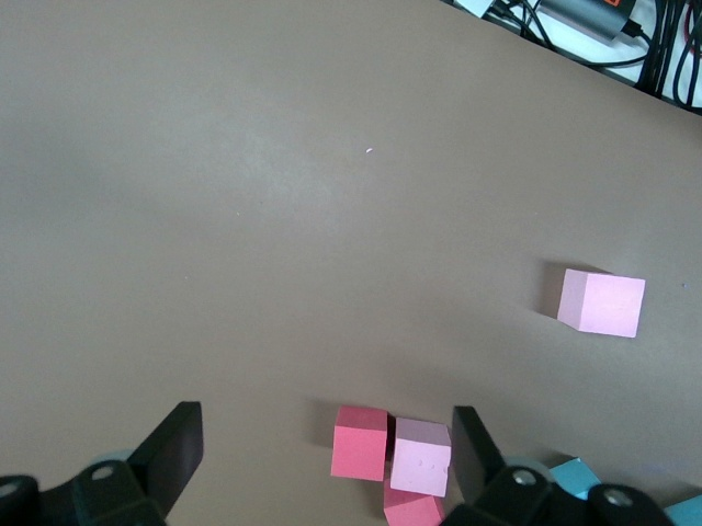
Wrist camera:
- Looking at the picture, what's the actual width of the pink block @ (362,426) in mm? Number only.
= 59
